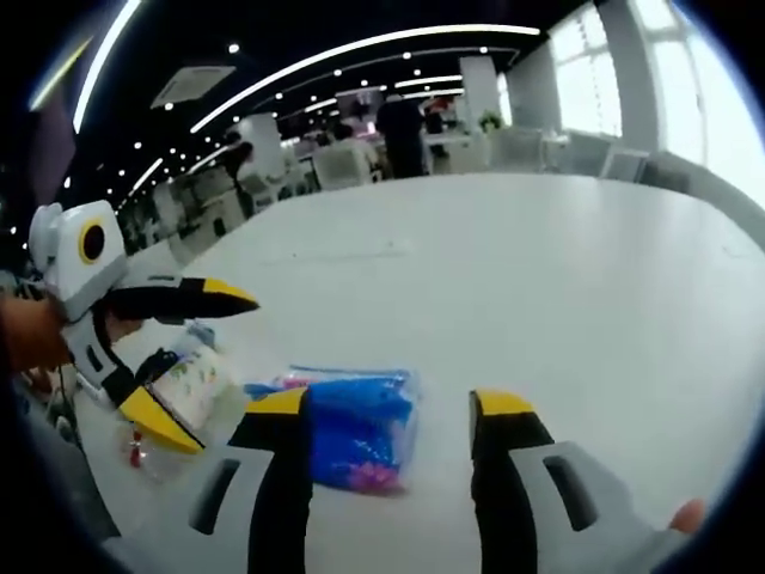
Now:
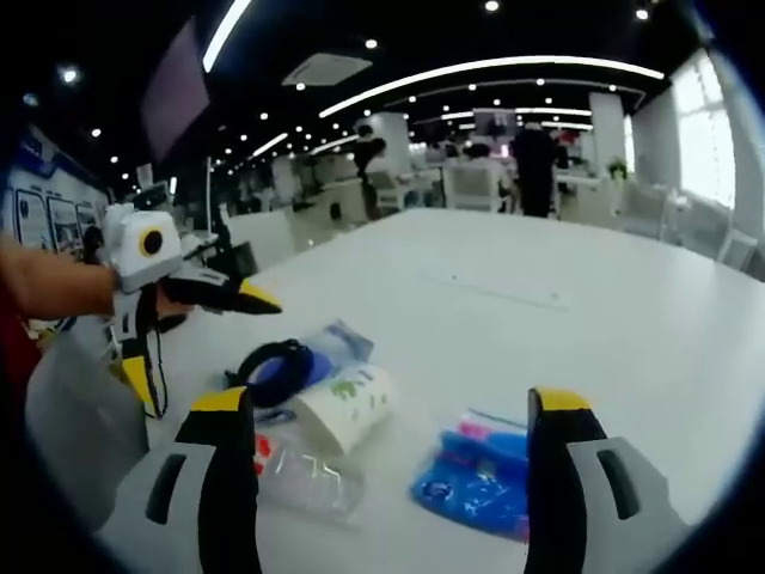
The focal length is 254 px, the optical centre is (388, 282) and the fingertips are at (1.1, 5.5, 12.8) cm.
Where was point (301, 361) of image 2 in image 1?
[168, 364]
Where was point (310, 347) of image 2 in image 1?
[176, 351]
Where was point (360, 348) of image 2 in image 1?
[207, 338]
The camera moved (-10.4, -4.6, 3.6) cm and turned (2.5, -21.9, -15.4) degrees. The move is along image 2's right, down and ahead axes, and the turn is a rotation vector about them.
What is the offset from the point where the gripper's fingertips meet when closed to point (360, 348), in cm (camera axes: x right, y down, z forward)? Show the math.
Same point in image 1: (207, 338)
Lens distortion: too large to triangulate
Depth by eye ≈ 31.2 cm
Right of the camera ≈ -3.5 cm
Down from the camera ≈ 8.4 cm
From the fingertips = (right, down, depth) - fingertips = (-3.5, 8.4, 31.2) - (1.1, 5.5, 12.8) = (-4.6, 2.9, 18.4) cm
Would the fingertips close on that exact spot? no
